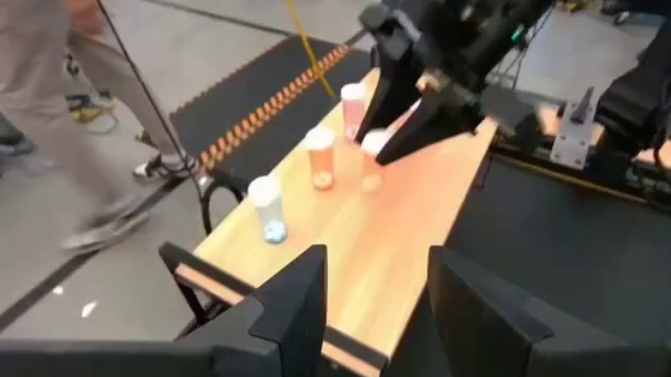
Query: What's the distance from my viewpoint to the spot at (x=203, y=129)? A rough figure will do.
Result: About 86 in
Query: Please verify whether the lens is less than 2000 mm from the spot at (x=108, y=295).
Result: Yes
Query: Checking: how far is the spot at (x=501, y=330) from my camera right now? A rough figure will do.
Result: About 3 in
